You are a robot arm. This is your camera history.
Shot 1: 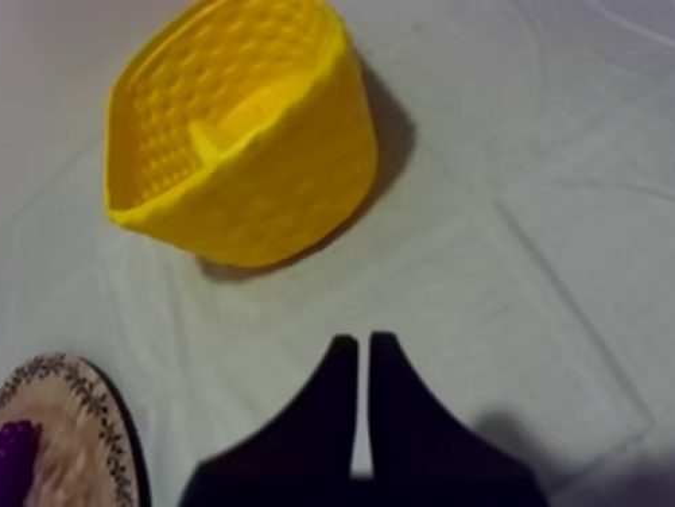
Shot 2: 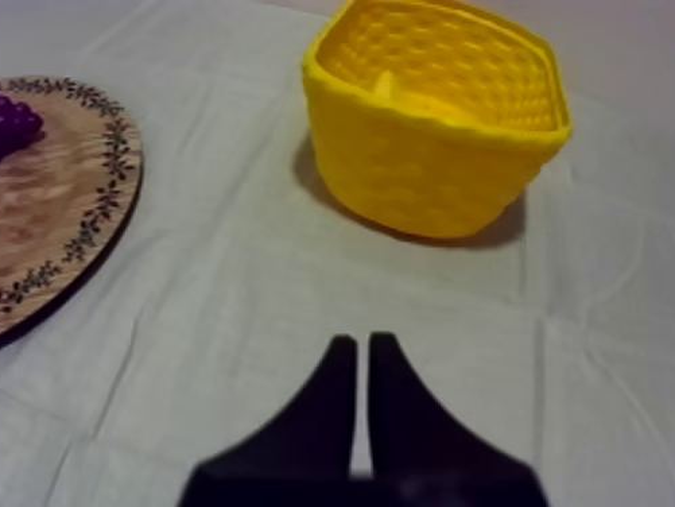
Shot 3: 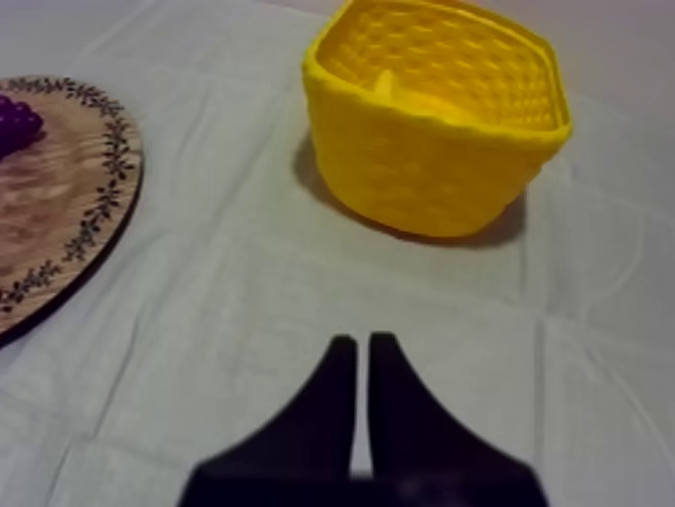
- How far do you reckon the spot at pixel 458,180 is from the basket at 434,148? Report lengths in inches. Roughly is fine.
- 1 in
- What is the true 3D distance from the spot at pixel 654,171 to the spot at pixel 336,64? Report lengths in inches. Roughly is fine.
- 15 in
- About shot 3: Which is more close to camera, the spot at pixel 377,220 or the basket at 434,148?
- The basket at 434,148
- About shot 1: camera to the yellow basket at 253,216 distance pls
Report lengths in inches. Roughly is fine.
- 12 in
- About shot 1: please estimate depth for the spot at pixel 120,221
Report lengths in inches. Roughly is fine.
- 11 in
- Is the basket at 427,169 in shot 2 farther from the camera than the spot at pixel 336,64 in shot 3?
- No
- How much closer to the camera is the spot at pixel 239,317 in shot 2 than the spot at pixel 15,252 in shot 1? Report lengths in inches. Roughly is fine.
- 10 in
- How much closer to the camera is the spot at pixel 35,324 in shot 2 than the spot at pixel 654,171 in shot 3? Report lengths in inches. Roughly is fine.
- 9 in
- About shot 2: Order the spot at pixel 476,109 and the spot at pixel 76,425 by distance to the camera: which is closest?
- The spot at pixel 76,425
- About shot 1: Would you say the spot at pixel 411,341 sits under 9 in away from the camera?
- No
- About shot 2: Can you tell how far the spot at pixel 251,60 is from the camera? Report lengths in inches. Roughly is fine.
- 20 in
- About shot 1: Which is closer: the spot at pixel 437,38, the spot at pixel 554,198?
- The spot at pixel 554,198
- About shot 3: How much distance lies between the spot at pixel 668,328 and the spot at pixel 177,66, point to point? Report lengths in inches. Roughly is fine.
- 20 in
